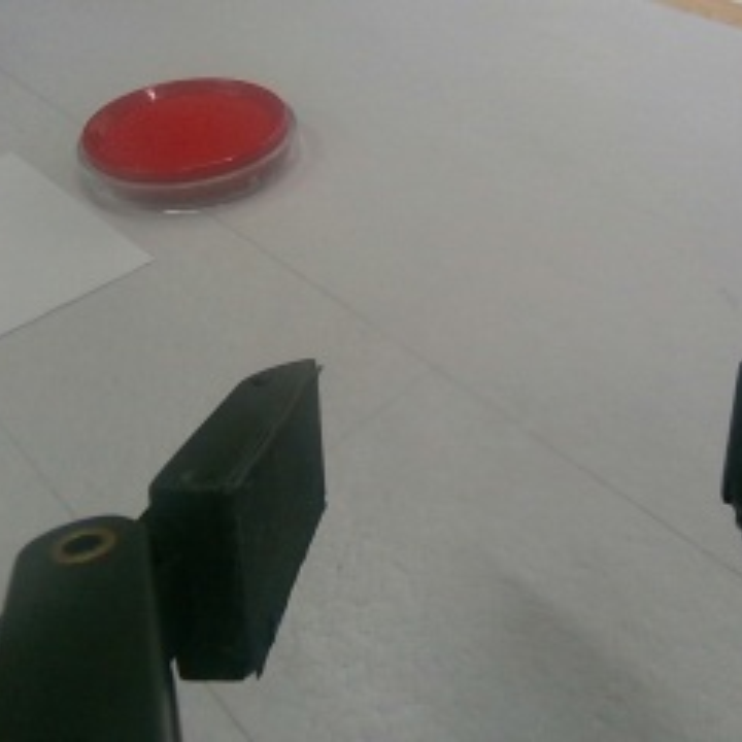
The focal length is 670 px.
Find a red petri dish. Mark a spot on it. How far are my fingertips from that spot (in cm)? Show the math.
Where the fingertips would meet: pixel (519, 409), depth ≈ 11.2 cm
Red petri dish: pixel (187, 143), depth ≈ 24.8 cm
Ahead = object depth − fingertip depth = 24.8 − 11.2 = 13.6 cm
Right of the fingertips ≈ -11.2 cm
Down from the fingertips ≈ -9.0 cm
Straight-line distance = √(ahead² + right² + down²) = √(13.6² + (-11.2)² + (-9.0)²) = 19.8 cm
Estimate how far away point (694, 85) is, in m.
0.315
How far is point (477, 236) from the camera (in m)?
0.233
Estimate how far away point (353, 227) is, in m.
0.236
